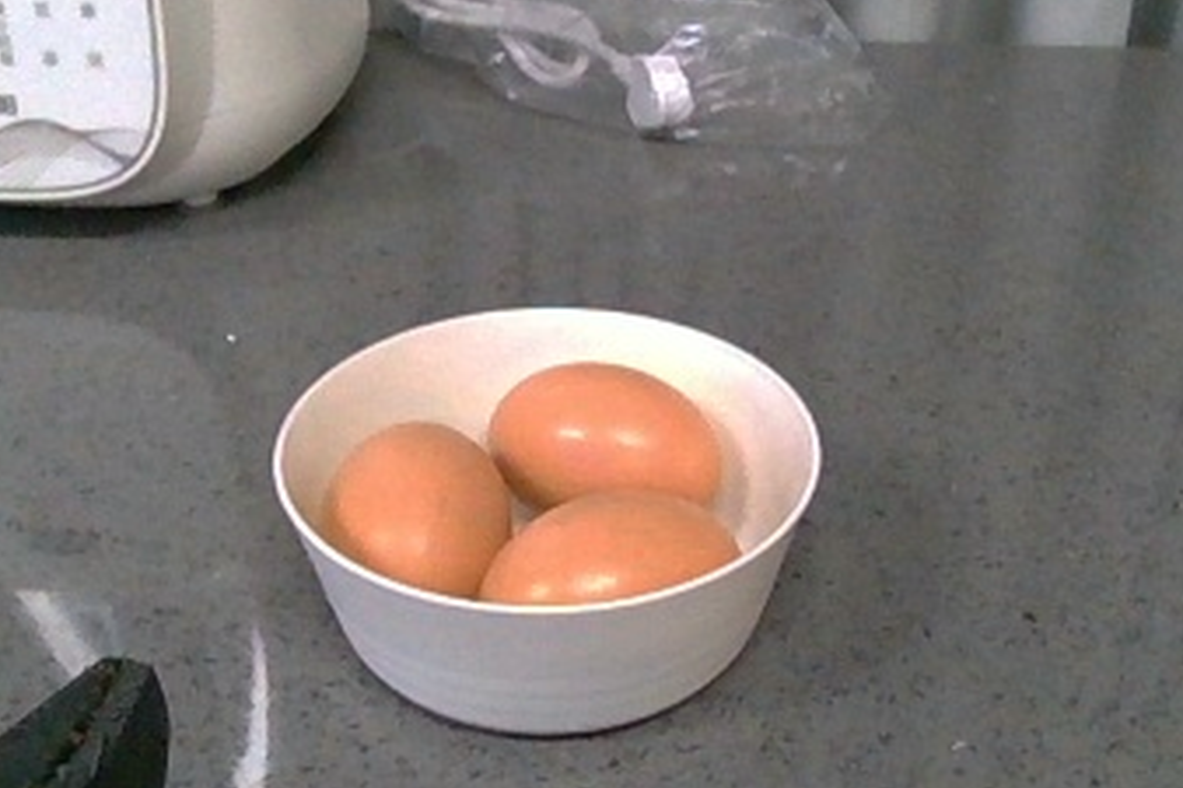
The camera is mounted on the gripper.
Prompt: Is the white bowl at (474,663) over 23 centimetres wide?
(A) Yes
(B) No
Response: B

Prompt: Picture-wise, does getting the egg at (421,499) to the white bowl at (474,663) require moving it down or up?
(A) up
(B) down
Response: B

